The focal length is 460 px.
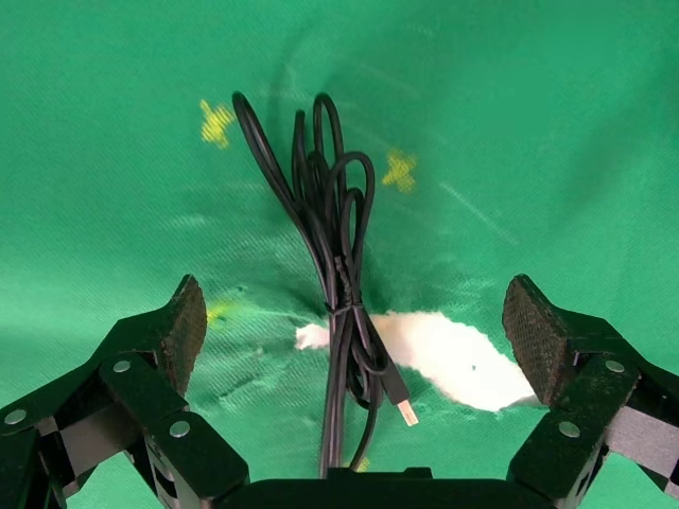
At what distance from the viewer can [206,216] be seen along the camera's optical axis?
0.529ft

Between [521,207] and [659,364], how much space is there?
0.088m

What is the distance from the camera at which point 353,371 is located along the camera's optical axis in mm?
170

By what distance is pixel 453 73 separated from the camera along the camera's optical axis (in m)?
0.158

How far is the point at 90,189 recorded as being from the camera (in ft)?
0.509

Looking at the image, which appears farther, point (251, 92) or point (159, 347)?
point (251, 92)

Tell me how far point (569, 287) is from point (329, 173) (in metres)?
0.101

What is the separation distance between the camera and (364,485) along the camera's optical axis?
69mm

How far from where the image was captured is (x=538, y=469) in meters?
0.073

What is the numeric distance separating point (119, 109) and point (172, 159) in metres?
0.023

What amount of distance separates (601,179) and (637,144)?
0.017m

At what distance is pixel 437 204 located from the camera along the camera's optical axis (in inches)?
6.54

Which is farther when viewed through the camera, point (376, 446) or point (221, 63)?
point (376, 446)

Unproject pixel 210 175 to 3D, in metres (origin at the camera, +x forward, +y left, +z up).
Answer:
(0.159, 0.045, 0.027)

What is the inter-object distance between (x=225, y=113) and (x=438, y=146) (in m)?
0.074

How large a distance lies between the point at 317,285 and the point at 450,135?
7.1cm

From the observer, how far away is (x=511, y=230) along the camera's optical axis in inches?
6.72

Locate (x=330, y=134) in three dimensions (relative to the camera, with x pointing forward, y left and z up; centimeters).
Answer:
(15.8, 0.3, 4.1)

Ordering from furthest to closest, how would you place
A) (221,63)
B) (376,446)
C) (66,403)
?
(376,446)
(221,63)
(66,403)

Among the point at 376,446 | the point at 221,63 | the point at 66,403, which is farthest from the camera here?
the point at 376,446

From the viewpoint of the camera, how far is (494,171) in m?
0.166

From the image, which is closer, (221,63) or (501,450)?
(221,63)

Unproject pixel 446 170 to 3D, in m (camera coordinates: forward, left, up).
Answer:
(0.164, -0.037, 0.030)
